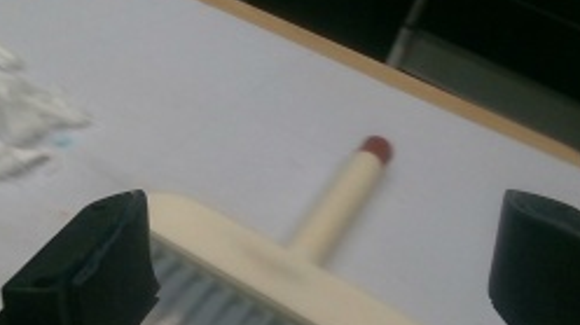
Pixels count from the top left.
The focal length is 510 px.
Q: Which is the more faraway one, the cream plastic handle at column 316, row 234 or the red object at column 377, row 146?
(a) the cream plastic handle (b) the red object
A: (b)
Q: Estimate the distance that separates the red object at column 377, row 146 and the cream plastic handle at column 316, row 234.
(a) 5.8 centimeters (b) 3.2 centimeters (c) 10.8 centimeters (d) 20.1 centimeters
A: (c)
